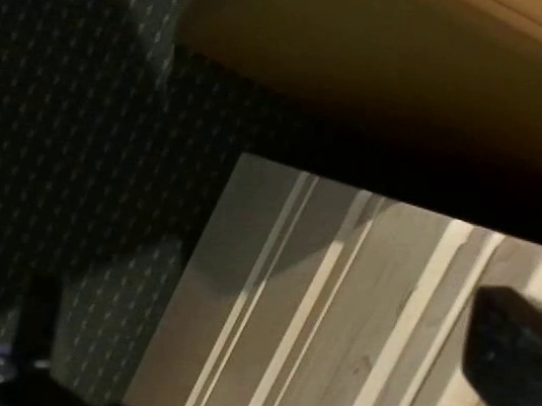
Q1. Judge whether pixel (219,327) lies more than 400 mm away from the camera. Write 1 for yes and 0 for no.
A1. 1

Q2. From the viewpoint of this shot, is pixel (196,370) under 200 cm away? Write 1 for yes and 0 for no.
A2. 1

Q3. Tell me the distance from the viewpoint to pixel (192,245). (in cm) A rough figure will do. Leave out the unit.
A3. 103

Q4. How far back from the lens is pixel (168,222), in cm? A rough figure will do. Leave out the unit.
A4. 102

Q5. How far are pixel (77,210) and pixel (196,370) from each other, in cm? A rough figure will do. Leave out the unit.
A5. 36

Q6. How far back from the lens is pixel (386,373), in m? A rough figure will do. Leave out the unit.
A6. 0.43

